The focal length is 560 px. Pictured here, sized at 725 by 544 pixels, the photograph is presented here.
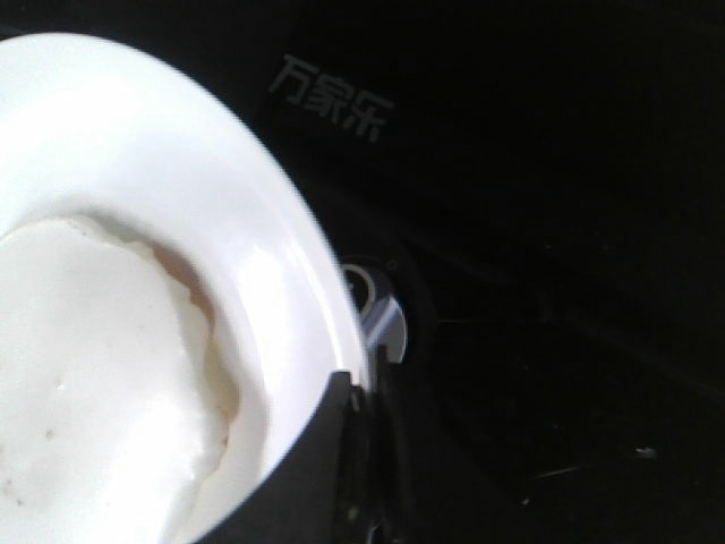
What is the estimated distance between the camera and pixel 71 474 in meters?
0.14

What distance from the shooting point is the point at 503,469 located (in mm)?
173

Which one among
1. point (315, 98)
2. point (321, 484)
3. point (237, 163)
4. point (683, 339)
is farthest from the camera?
point (315, 98)

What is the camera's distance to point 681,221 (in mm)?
168

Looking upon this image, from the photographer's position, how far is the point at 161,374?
0.461 ft

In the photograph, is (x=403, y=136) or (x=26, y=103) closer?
(x=26, y=103)

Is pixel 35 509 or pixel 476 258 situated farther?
pixel 476 258

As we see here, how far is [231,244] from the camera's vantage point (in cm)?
13.6

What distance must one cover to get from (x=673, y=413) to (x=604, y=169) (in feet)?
0.24

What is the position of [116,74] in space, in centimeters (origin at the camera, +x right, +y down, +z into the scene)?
(-5.6, -4.2, 12.9)

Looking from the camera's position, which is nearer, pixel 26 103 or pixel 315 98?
pixel 26 103

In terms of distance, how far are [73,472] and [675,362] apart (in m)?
0.17

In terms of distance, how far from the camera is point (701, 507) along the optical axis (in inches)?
6.29

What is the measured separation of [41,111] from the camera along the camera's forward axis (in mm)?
143

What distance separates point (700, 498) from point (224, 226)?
153 mm

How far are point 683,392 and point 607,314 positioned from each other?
30 millimetres

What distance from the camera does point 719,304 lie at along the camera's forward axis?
0.538 feet

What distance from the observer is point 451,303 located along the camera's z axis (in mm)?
180

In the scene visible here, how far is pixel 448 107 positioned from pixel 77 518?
0.16m

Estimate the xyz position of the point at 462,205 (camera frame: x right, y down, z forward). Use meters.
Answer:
(0.034, -0.017, 0.181)

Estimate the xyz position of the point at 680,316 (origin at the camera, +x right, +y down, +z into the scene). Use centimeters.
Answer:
(9.5, 1.7, 16.6)

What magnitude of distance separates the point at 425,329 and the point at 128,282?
9.0cm

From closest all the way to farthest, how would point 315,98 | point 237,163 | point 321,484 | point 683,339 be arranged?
1. point 321,484
2. point 237,163
3. point 683,339
4. point 315,98
